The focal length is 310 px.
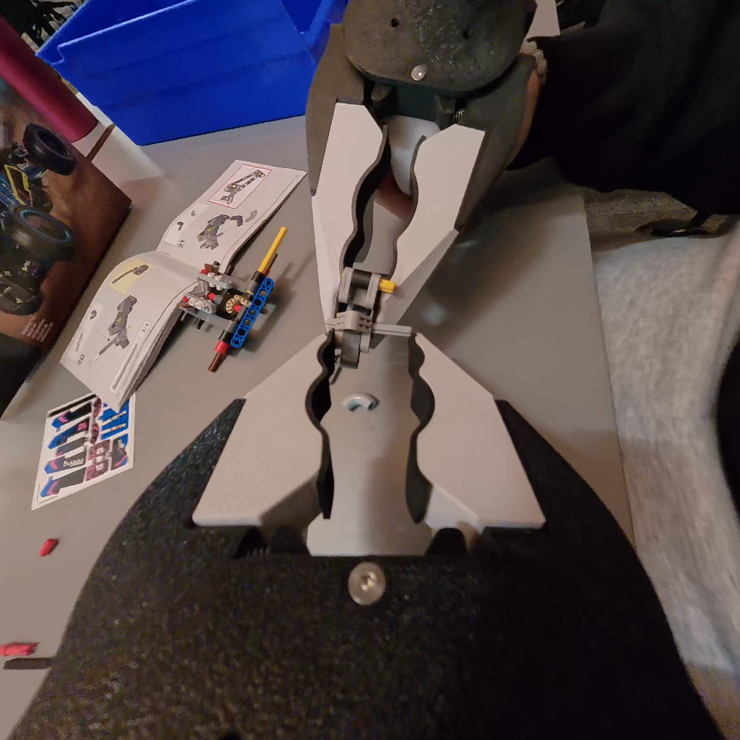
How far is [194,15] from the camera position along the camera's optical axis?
270 mm

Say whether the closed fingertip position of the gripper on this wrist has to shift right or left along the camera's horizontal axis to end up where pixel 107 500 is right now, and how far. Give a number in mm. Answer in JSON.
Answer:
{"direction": "left", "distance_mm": 178}

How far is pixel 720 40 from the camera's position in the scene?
0.157 meters

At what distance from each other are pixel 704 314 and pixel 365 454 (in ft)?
0.795

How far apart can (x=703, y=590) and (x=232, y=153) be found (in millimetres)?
526

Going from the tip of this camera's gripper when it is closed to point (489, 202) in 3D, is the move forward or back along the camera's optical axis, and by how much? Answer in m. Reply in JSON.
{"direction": "forward", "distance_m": 0.079}

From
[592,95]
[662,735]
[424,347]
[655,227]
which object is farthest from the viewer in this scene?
[655,227]

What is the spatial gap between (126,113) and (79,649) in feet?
1.751

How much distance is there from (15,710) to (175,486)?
0.245m

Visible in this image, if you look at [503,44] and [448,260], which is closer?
[503,44]

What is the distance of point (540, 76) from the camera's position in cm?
15.9

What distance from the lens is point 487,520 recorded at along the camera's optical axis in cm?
6.3

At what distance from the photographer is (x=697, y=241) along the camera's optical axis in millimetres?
248

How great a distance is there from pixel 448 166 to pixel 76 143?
633mm

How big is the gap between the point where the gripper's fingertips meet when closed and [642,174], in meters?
0.221

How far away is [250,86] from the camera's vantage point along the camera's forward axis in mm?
321

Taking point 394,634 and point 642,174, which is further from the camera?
point 642,174

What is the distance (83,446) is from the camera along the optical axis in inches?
9.25

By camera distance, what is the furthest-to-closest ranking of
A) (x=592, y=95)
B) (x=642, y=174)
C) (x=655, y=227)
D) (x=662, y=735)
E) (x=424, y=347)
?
(x=655, y=227), (x=642, y=174), (x=592, y=95), (x=424, y=347), (x=662, y=735)

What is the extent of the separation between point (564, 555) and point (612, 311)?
260 millimetres

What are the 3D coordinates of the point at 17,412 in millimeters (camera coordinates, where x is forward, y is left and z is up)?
(267, 303, -36)

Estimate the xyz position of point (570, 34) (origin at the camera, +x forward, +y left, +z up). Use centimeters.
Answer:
(16.7, -10.8, 18.0)

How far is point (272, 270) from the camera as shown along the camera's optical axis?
260 millimetres

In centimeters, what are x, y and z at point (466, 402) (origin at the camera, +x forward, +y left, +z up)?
(9.4, -2.9, -1.0)

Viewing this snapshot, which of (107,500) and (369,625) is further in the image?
(107,500)

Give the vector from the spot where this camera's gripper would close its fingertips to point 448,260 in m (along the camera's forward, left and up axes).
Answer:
(0.068, -0.056, 0.063)

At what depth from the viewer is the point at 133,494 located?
0.208 meters
